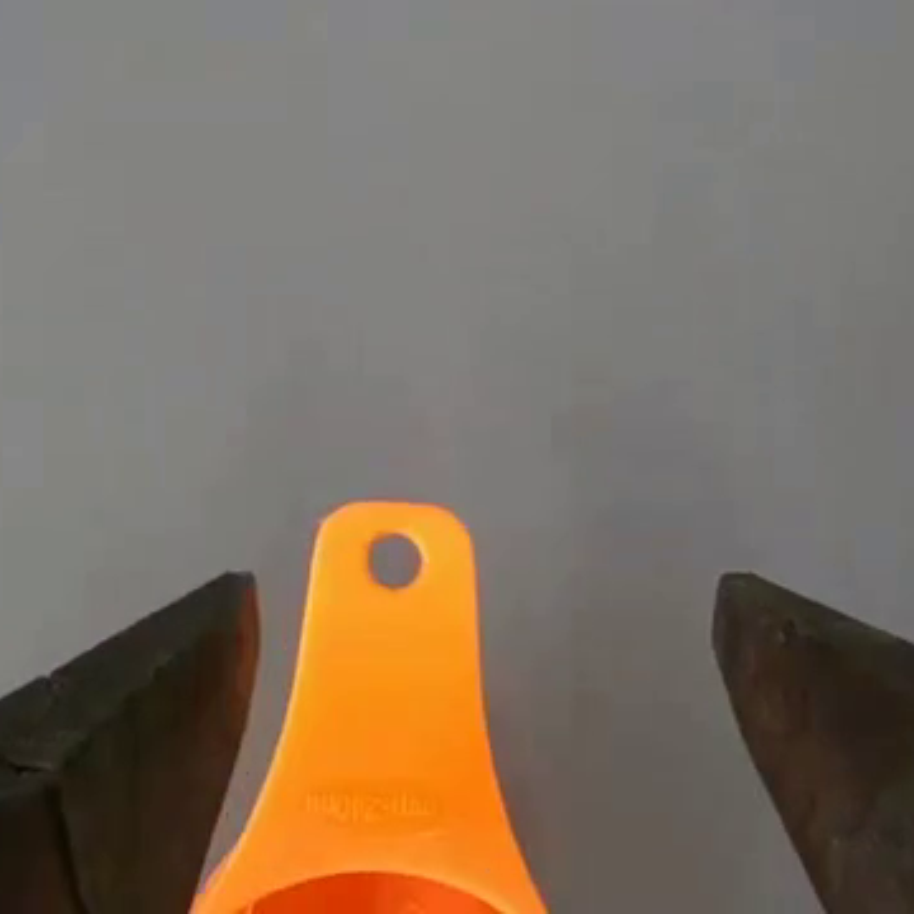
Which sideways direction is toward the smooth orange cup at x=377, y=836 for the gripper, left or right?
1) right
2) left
2
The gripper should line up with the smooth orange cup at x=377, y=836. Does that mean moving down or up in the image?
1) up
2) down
2
